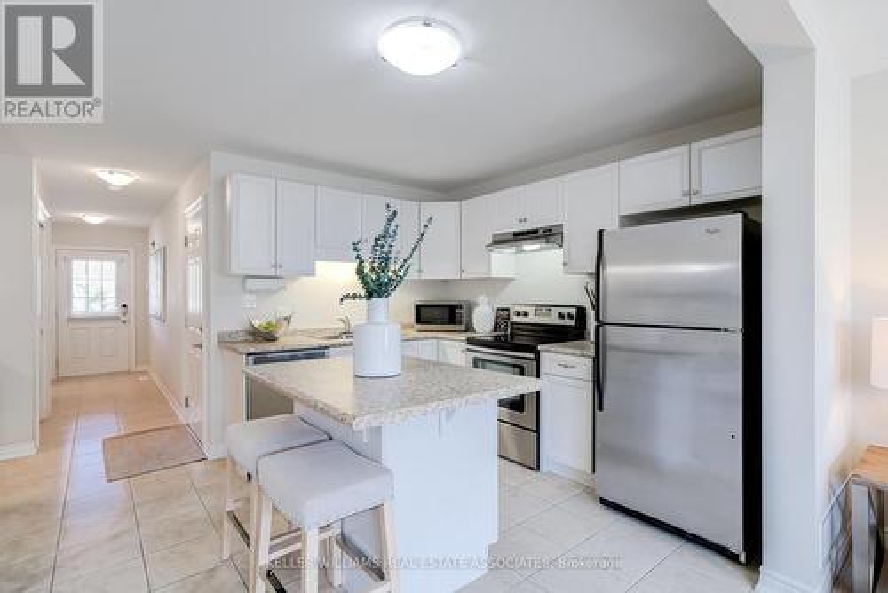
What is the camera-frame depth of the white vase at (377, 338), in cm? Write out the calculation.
Edge pixels: (376, 298), (378, 377)
True span across the line of sight ≈ 33.0 cm
Apparent span = √((378 - 376)² + (377 - 298)²) = 79 px
Focal length ≈ 440 px
Depth = focal length × true span / apparent span = 440 × 33.0 / 79 = 183.8 cm
